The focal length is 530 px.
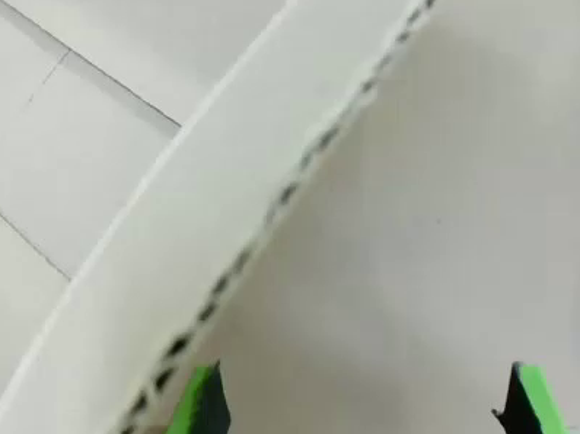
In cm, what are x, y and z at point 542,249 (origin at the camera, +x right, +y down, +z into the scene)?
(13.8, 1.8, 26.1)

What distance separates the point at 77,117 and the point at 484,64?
9.16 inches

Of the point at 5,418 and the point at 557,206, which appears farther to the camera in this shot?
the point at 557,206

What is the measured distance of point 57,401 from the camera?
0.485ft

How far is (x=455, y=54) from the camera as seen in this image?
28.1 cm

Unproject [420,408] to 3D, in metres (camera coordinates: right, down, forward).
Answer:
(0.065, 0.097, 0.245)

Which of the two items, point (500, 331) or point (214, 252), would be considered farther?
point (500, 331)

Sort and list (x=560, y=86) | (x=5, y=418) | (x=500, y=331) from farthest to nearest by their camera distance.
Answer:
1. (x=560, y=86)
2. (x=500, y=331)
3. (x=5, y=418)

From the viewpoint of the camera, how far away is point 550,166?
0.270 m

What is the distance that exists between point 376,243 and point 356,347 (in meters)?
0.053

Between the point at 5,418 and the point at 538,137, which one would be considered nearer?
the point at 5,418

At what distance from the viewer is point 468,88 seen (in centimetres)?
27.7

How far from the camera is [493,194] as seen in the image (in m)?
0.266

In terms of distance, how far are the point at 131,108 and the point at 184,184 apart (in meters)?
0.130

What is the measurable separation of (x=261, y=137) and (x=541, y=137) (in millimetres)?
188

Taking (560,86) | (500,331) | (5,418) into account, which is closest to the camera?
(5,418)

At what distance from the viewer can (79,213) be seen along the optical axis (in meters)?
0.260

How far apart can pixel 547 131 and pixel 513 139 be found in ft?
0.077

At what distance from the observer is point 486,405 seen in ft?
0.805

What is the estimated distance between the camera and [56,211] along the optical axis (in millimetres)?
260

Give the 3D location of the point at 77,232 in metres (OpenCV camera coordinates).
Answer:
(-0.111, 0.008, 0.258)

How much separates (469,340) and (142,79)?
0.224 meters

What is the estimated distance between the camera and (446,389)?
0.247 metres
